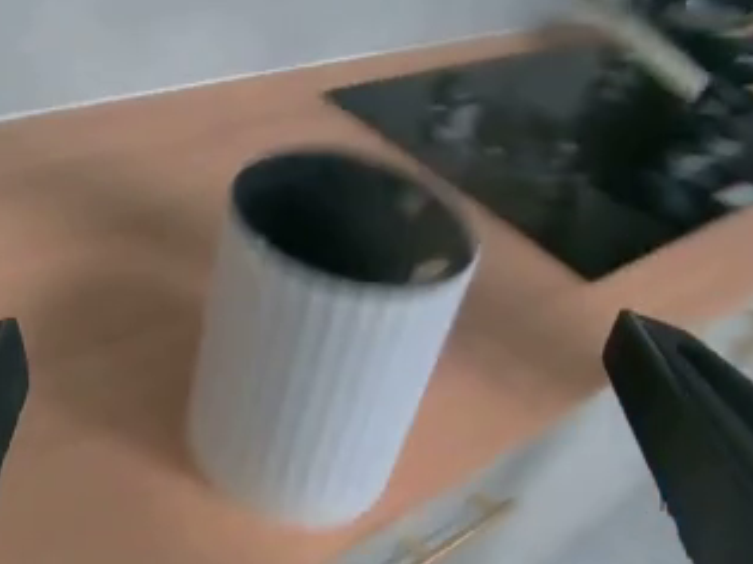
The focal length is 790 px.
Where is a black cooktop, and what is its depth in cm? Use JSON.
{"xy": [496, 120], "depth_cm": 92.2}
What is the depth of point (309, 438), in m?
0.441
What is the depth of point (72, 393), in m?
0.532
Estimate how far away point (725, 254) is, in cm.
80.0
